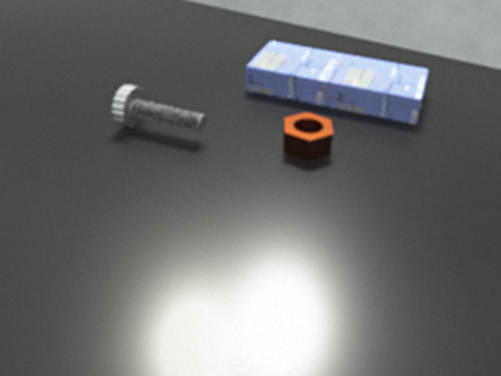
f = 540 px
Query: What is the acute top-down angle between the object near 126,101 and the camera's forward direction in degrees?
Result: 69
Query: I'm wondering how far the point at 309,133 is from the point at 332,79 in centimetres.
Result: 7.8
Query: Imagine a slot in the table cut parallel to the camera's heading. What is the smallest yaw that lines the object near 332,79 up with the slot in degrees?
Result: 70
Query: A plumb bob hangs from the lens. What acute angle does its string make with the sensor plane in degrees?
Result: 37
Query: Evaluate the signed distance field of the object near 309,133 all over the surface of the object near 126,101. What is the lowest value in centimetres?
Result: 5.3
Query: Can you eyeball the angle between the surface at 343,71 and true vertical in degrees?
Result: 90
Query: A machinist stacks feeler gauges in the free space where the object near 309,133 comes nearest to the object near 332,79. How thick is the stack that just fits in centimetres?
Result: 4.4
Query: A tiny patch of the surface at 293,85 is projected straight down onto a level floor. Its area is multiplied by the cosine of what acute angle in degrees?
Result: 90
